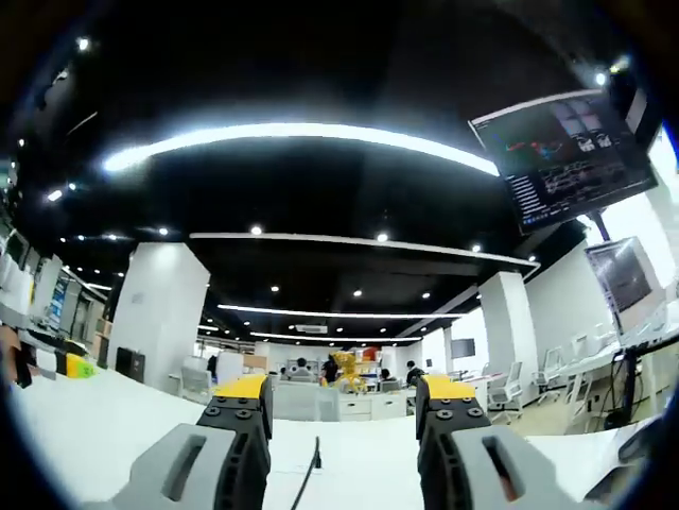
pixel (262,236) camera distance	2.74 m
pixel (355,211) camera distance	2.91 m
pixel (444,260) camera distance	3.67 m
